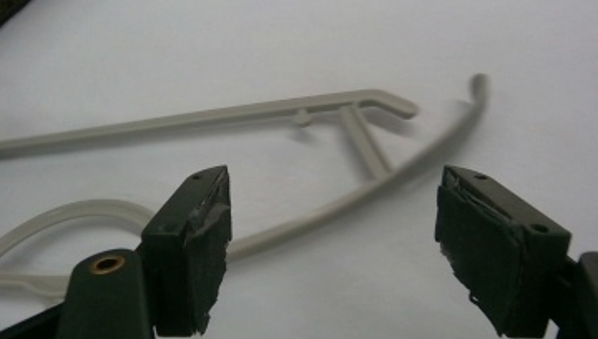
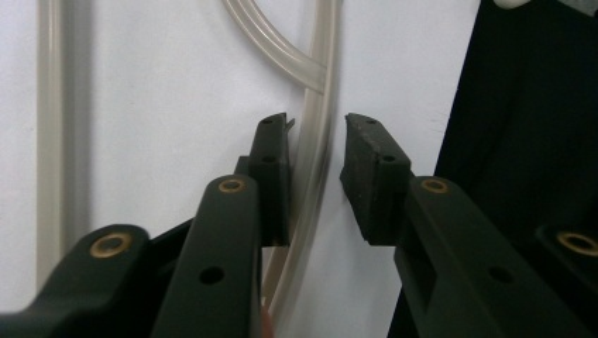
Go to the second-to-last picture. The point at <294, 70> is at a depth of 23.4 cm.
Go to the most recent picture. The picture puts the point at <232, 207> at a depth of 6.8 cm.
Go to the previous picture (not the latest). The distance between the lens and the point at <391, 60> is 22.5 cm.
